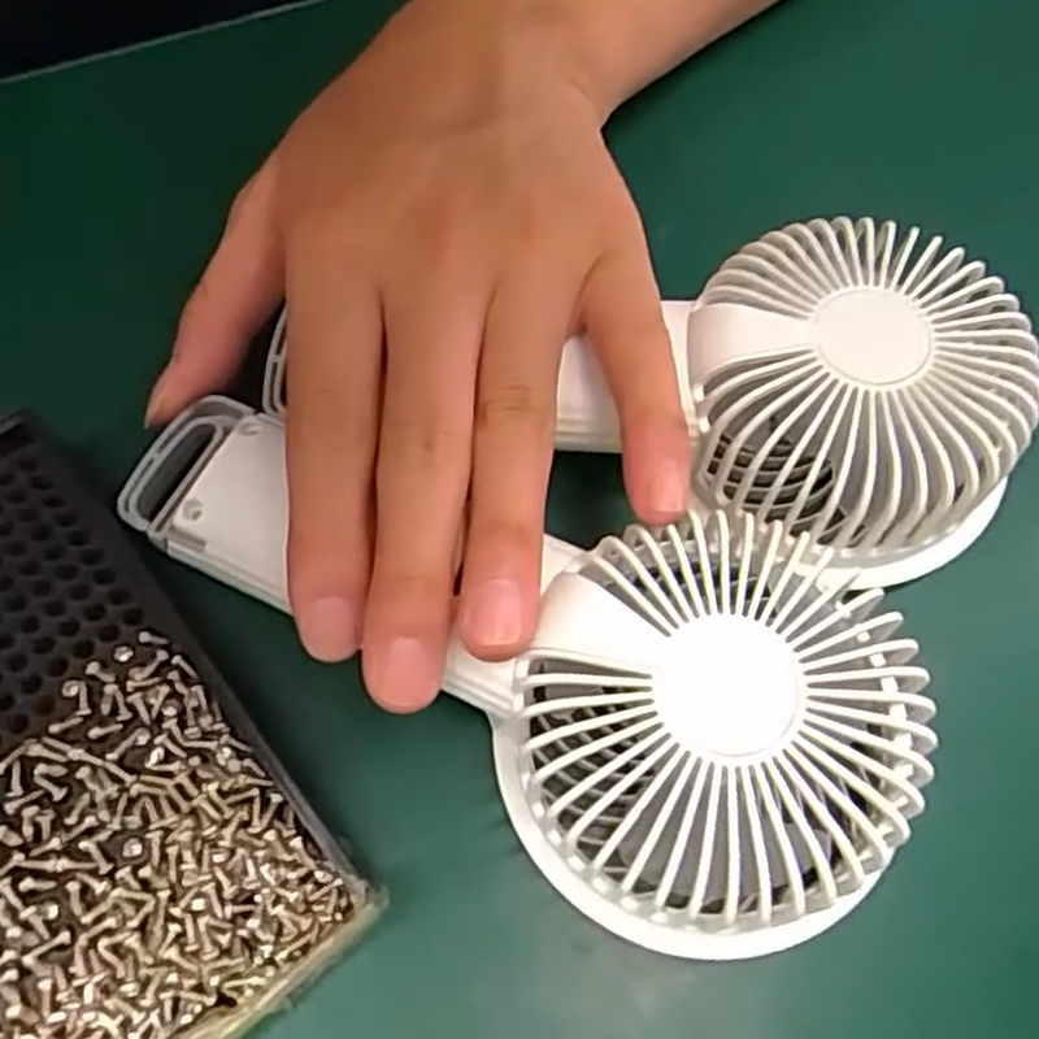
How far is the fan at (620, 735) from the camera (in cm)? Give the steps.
Endpoints: (205, 397), (826, 930)
Physical size ≈ 17.4 cm
Apparent size = √((826 − 205)² + (930 − 397)²) = 818 px
Focal length ≈ 900 px
Depth = focal length × physical size ÷ apparent size = 900 × 17.4 ÷ 818 = 19.1 cm
